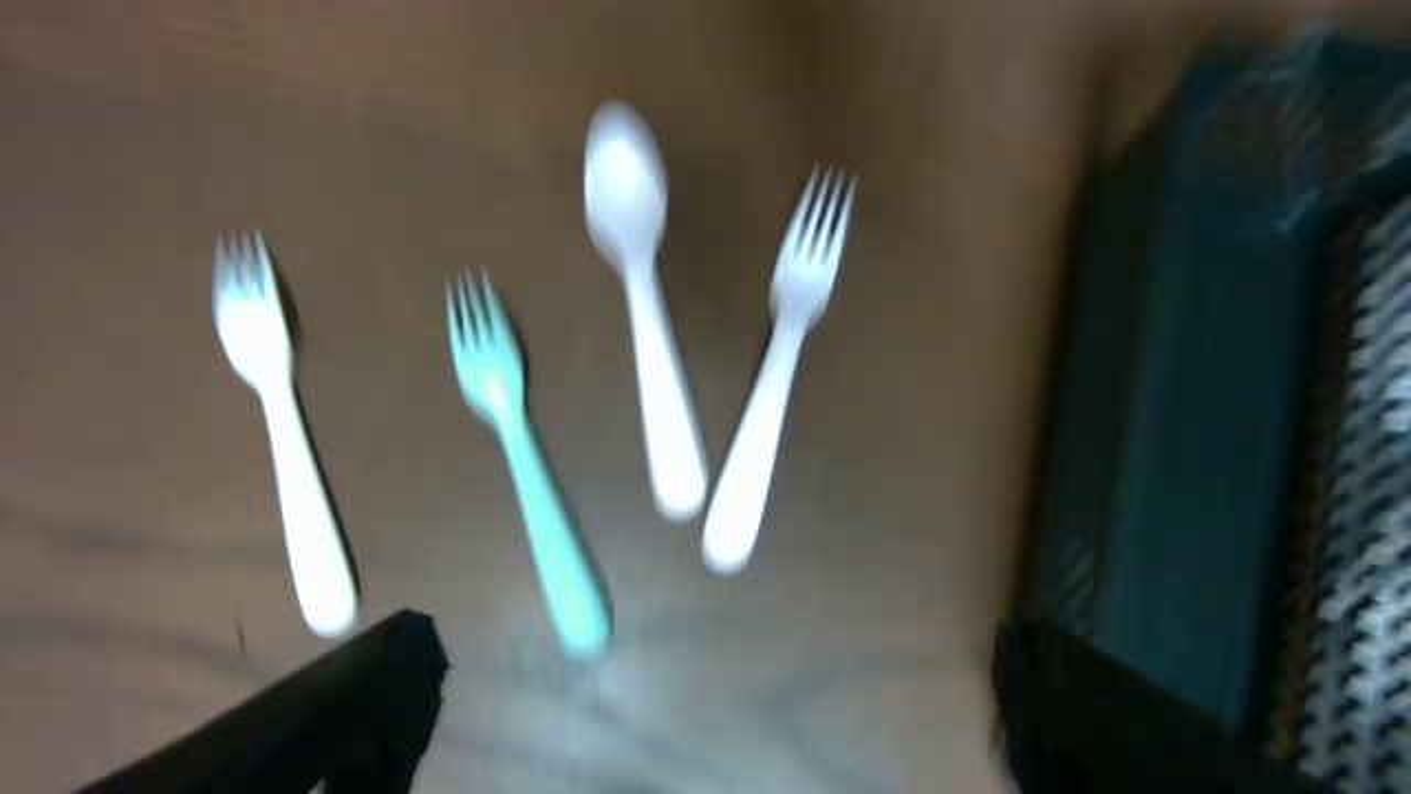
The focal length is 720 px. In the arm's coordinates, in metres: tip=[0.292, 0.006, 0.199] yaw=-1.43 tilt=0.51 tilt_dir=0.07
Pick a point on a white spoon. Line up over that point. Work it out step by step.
White spoon: pixel (625, 173)
Spot straight below the gripper: (689, 504)
Offset right in the picture ≈ -0.028 m
Offset up in the picture ≈ 0.137 m
Picture right, in the arm's axes = (cos(yaw), sin(yaw)) = (cos(-1.43), sin(-1.43)) = (0.140, -0.990)
Picture up, in the arm's axes = (-sin(yaw), cos(yaw)) = (0.990, 0.140)
Move = offset right · picture right + offset up · picture up = -0.028 · (0.140, -0.990) + 0.137 · (0.990, 0.140) = (0.132, 0.047) m
Target = tip + move = (0.292, 0.006) + (0.132, 0.047) = (0.424, 0.053) m
Distance to move = √(0.132² + 0.047²) = 0.140 m
Already lined up (within 0.02 m)? 0.140 ≥ 0.02, so no
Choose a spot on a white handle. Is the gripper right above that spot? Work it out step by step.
White handle: pixel (741, 488)
Spot straight below the gripper: (689, 504)
Offset right in the picture ≈ 0.022 m
Offset up in the picture ≈ 0.006 m
Picture right, in the arm's axes = (cos(yaw), sin(yaw)) = (cos(-1.43), sin(-1.43)) = (0.140, -0.990)
Picture up, in the arm's axes = (-sin(yaw), cos(yaw)) = (0.990, 0.140)
Move = offset right · picture right + offset up · picture up = 0.022 · (0.140, -0.990) + 0.006 · (0.990, 0.140) = (0.009, -0.021) m
Target = tip + move = (0.292, 0.006) + (0.009, -0.021) = (0.301, -0.015) m
Distance to move = √(0.009² + (-0.021)²) = 0.023 m
Lined up (within 0.02 m)? 0.023 ≥ 0.02, so no
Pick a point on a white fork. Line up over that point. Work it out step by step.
White fork: pixel (810, 252)
Spot straight below the gripper: (689, 504)
Offset right in the picture ≈ 0.050 m
Offset up in the picture ≈ 0.106 m
Picture right, in the arm's axes = (cos(yaw), sin(yaw)) = (cos(-1.43), sin(-1.43)) = (0.140, -0.990)
Picture up, in the arm's axes = (-sin(yaw), cos(yaw)) = (0.990, 0.140)
Move = offset right · picture right + offset up · picture up = 0.050 · (0.140, -0.990) + 0.106 · (0.990, 0.140) = (0.112, -0.035) m
Target = tip + move = (0.292, 0.006) + (0.112, -0.035) = (0.404, -0.029) m
Distance to move = √(0.112² + (-0.035)²) = 0.117 m
Already lined up (within 0.02 m)? 0.117 ≥ 0.02, so no
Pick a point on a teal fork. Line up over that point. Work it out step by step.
Teal fork: pixel (481, 334)
Spot straight below the gripper: (689, 504)
Offset right in the picture ≈ -0.086 m
Offset up in the picture ≈ 0.069 m
Picture right, in the arm's axes = (cos(yaw), sin(yaw)) = (cos(-1.43), sin(-1.43)) = (0.140, -0.990)
Picture up, in the arm's axes = (-sin(yaw), cos(yaw)) = (0.990, 0.140)
Move = offset right · picture right + offset up · picture up = -0.086 · (0.140, -0.990) + 0.069 · (0.990, 0.140) = (0.056, 0.095) m
Target = tip + move = (0.292, 0.006) + (0.056, 0.095) = (0.348, 0.101) m
Distance to move = √(0.056² + 0.095²) = 0.110 m
Already lined up (within 0.02 m)? 0.110 ≥ 0.02, so no
